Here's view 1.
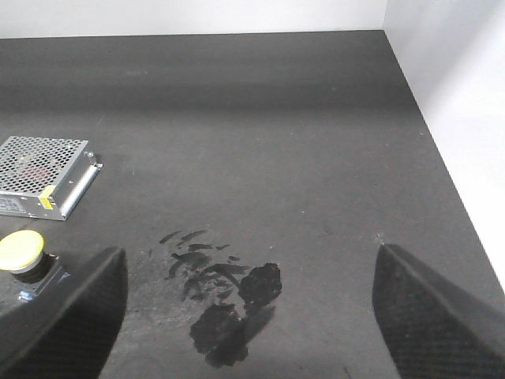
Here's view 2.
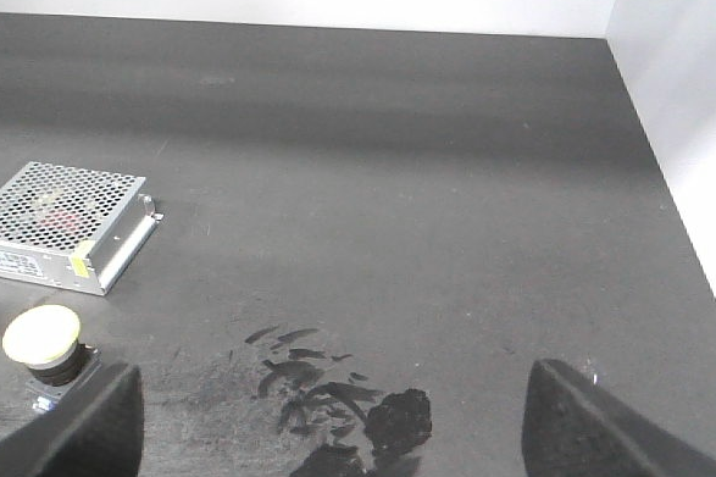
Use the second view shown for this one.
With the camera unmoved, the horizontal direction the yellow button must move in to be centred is right.
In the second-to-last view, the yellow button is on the left.
